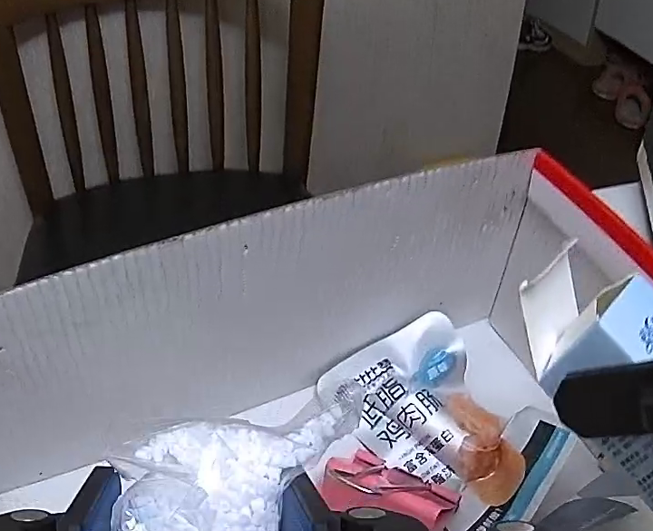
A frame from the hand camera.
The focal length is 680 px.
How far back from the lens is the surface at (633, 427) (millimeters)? Estimated at 156 mm.
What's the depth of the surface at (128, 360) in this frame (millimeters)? Approximately 247 mm.
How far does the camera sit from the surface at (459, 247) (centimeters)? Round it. It's roughly 31 cm from the lens.
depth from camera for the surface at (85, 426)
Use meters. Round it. It's about 0.26 m away.
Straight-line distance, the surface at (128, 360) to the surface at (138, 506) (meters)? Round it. Straight line: 0.12 m.
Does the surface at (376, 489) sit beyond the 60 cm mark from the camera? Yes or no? No.
